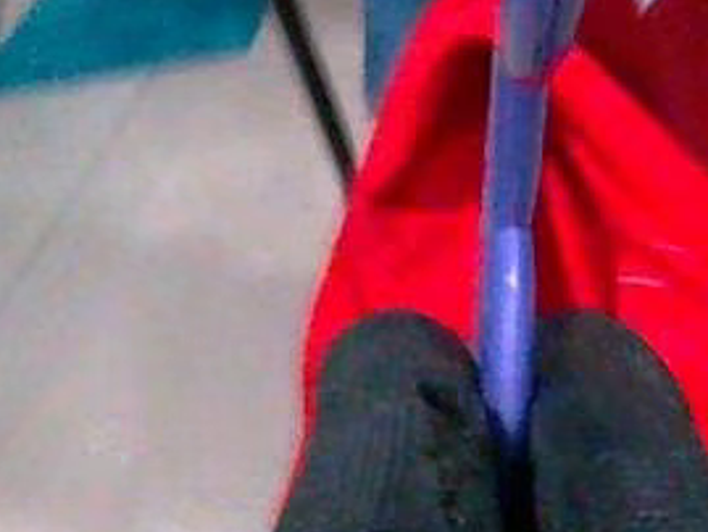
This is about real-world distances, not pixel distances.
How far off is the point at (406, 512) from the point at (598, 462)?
About 1.4 centimetres.
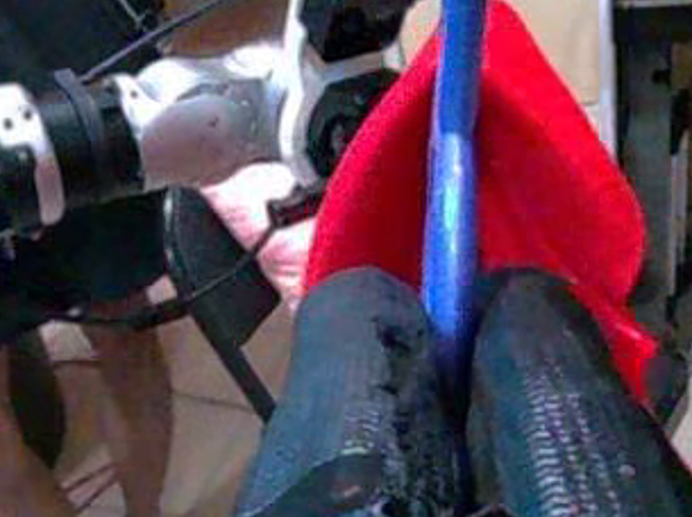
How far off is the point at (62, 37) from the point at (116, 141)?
About 49.9 centimetres.
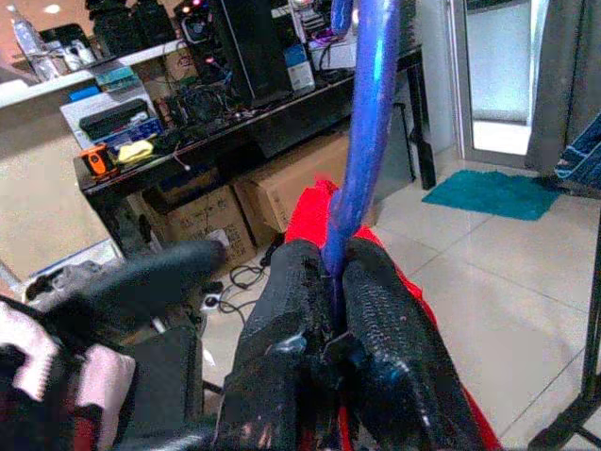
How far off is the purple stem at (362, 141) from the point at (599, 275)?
About 80.4 centimetres.
